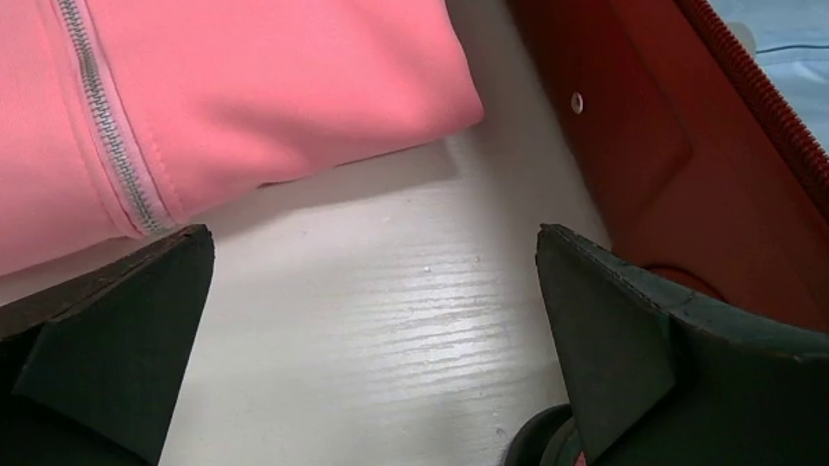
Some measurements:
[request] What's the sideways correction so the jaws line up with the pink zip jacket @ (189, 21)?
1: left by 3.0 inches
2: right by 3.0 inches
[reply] 1
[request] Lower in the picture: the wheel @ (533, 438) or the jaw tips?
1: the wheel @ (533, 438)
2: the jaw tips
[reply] 1
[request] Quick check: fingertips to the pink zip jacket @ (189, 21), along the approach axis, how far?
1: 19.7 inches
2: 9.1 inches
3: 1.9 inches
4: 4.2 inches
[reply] 4
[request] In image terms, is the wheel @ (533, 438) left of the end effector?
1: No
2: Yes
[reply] 1
